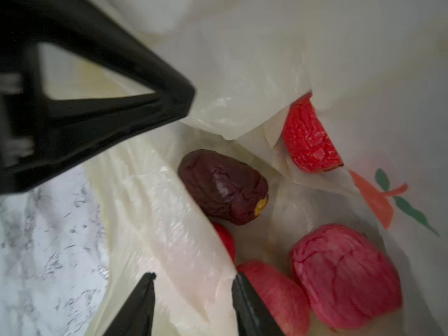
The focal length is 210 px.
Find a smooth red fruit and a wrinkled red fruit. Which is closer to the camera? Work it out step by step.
Smooth red fruit: at (313, 151), depth: about 17.0 cm
Wrinkled red fruit: at (347, 276), depth: about 13.8 cm
Depths: 13.8 < 17.0
Closer to the camera: wrinkled red fruit
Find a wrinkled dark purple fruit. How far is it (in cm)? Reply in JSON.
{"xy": [226, 187], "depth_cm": 16.9}
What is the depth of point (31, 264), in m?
0.246
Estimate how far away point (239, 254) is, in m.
0.207
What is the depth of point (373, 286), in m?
0.133
